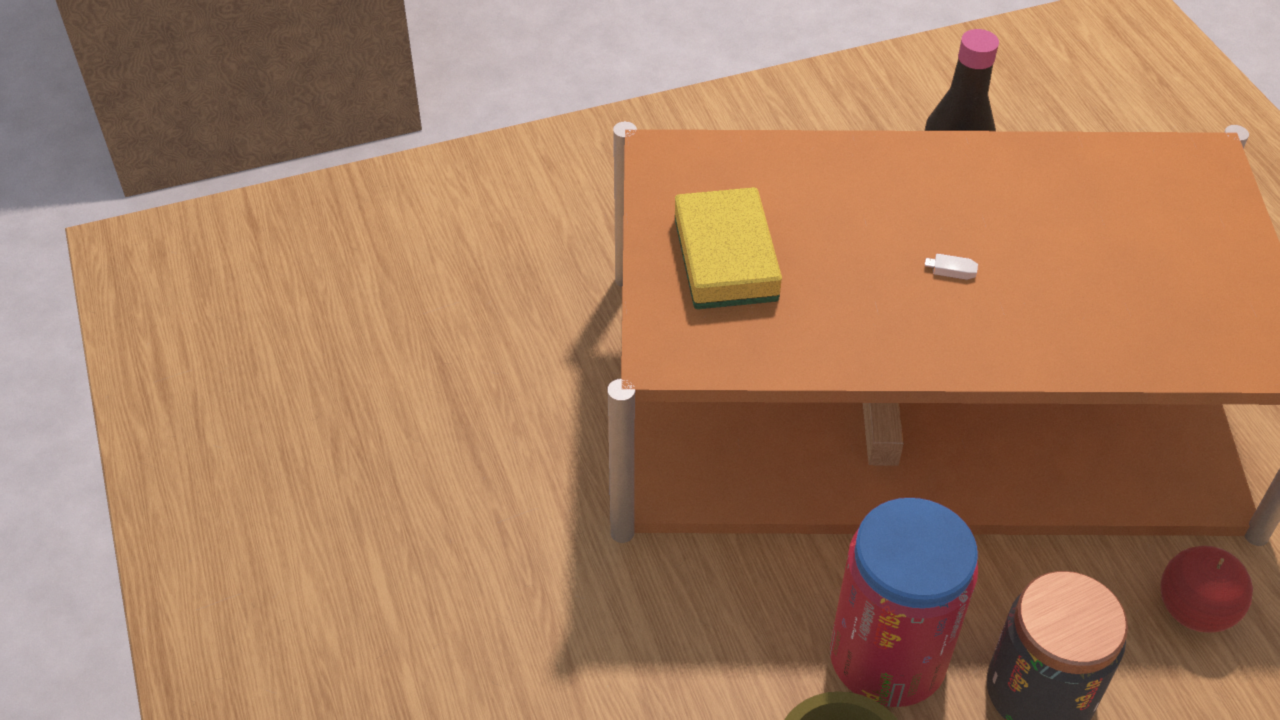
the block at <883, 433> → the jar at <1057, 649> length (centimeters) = 25.0
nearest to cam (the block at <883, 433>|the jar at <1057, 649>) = jar
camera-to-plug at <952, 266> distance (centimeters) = 110.1
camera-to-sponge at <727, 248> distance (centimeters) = 108.8
